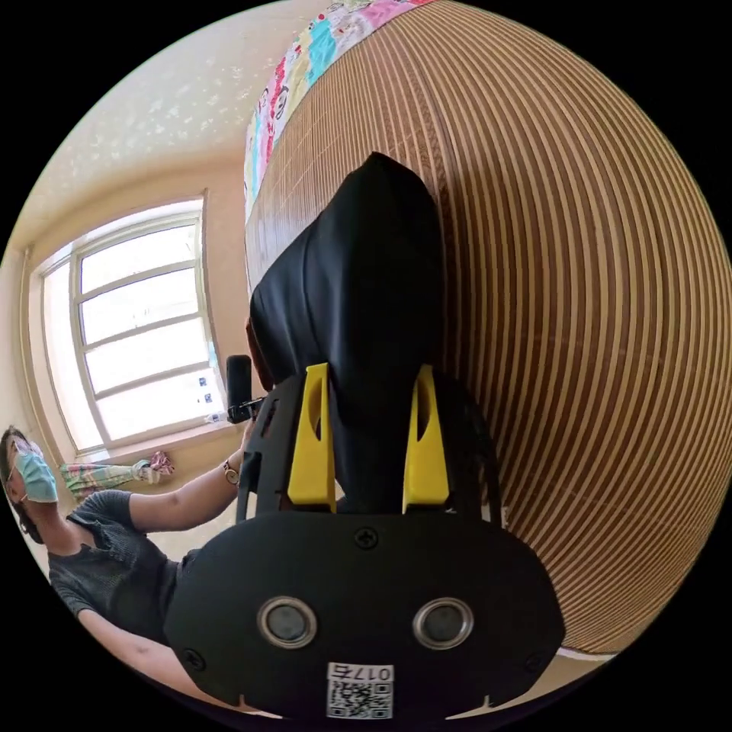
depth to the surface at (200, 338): 150 cm
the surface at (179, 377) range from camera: 144 cm
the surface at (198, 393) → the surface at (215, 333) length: 57 cm
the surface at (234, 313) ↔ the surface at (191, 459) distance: 132 cm
